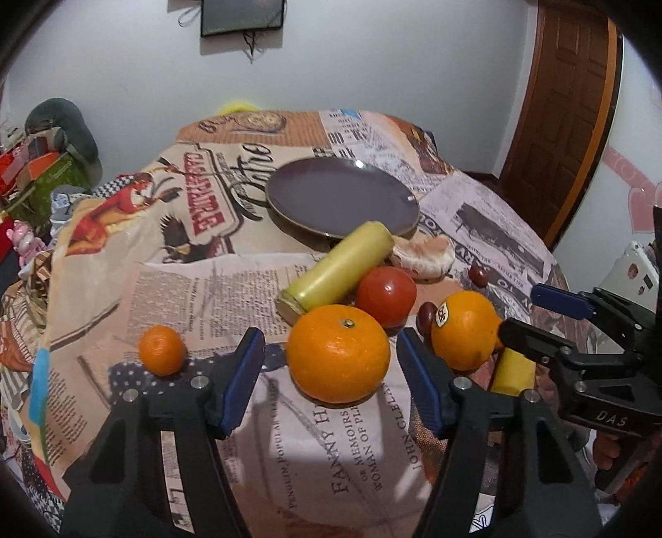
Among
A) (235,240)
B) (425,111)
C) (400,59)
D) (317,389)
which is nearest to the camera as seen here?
(317,389)

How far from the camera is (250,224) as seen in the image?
10.33 inches

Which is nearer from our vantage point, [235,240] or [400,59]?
[235,240]

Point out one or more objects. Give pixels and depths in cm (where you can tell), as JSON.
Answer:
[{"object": "big orange", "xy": [338, 360], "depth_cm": 13.4}, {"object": "empty purple plate", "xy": [344, 199], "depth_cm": 32.2}, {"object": "small mandarin", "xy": [161, 350], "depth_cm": 13.8}, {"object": "wooden door", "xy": [571, 104]}]

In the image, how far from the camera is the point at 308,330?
0.147m

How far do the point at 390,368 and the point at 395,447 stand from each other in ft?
0.198

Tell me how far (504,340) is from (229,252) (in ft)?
0.791

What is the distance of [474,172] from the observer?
73.02 inches

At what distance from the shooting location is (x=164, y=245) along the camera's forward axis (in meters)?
0.236

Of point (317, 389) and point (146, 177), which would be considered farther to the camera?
point (146, 177)

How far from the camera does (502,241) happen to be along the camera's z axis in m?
0.315

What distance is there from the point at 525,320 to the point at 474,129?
193.1 cm

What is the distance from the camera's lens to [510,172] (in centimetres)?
167.9

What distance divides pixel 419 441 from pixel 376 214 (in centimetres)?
25.2

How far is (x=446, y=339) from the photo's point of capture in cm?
16.3

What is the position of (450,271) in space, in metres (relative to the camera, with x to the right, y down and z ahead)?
(0.134, 0.005, 0.265)

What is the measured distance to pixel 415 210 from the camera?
1.002 feet

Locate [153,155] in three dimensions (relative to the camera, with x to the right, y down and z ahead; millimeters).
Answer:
(-987, -615, 1052)
